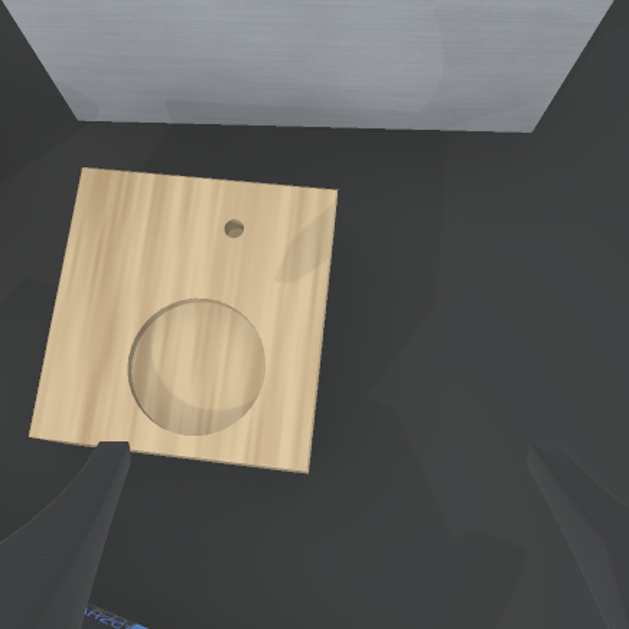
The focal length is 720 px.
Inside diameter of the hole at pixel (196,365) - 36 millimeters
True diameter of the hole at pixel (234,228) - 5 millimeters
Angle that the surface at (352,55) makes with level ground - 90 deg
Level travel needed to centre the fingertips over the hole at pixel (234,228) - 66 millimeters
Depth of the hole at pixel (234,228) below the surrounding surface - 7 millimeters
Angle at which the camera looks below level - 77 deg
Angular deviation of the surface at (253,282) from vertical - 90 deg
